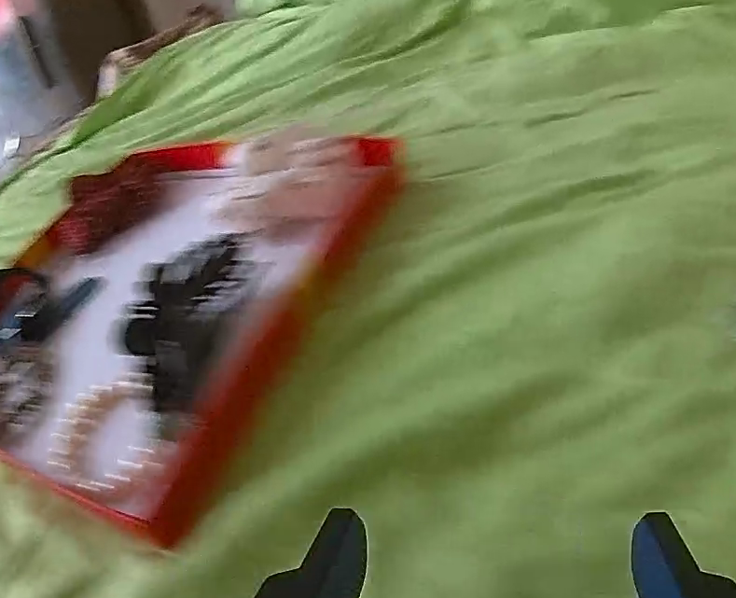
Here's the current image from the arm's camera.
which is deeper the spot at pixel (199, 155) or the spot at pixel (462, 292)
The spot at pixel (199, 155)
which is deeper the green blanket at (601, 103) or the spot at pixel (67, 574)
The green blanket at (601, 103)
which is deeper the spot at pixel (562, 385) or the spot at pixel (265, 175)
The spot at pixel (265, 175)
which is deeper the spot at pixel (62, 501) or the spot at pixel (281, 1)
The spot at pixel (281, 1)
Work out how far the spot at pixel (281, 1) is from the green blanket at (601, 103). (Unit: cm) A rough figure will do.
52 cm
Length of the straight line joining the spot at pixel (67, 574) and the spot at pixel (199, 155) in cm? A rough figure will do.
32 cm
